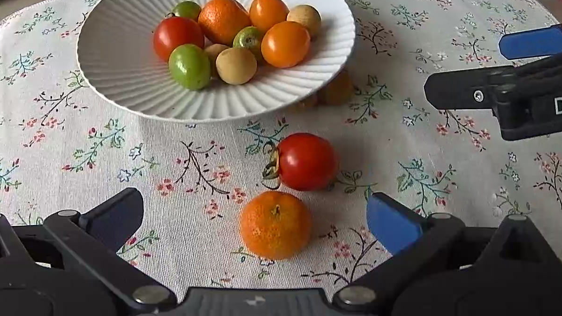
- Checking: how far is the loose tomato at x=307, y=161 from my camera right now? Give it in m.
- Looks like 0.185 m.
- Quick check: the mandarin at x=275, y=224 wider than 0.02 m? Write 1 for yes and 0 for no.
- 1
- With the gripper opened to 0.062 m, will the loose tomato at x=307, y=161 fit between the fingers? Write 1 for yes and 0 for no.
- 1
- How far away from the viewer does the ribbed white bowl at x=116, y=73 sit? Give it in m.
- I'd estimate 0.224 m.
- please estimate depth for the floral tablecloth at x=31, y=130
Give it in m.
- Close to 0.230 m.
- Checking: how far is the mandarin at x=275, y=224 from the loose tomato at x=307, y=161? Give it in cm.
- Best guess: 4.0 cm.
